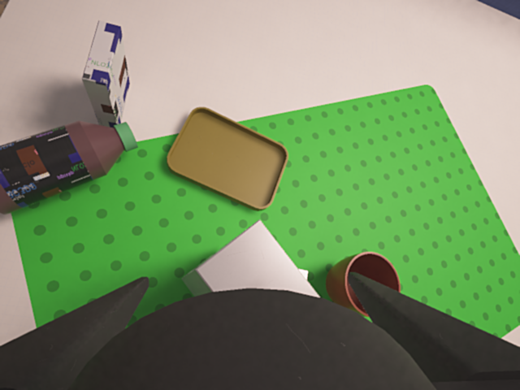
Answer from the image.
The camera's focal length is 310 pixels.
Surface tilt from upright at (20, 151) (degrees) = 78
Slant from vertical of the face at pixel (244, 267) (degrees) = 90
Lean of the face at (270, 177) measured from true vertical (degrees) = 90
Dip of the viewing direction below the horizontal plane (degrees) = 66
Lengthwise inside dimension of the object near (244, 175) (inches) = 5.2
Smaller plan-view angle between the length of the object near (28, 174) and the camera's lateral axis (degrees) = 31
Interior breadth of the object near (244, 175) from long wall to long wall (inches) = 3.6
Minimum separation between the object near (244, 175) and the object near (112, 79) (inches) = 2.5
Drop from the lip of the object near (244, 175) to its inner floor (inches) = 0.4
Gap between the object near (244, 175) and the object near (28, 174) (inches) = 1.3
